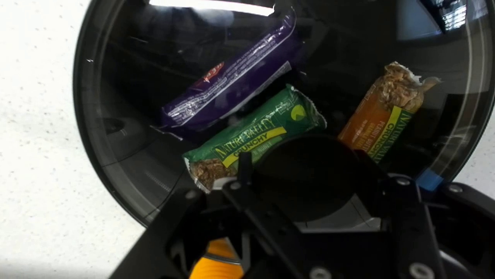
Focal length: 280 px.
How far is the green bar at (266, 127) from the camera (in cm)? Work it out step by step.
True size ~ 12.7 cm
Edges: (188, 170), (313, 102)
Size in pixels = sqrt((313 - 188)**2 + (170 - 102)**2) = 142 px
Distance from the camera = focal length * true size / size in pixels = 280 * 12.7 / 142 = 25.0 cm
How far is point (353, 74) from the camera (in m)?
0.247
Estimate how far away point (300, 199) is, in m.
0.151
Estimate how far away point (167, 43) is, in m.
0.230
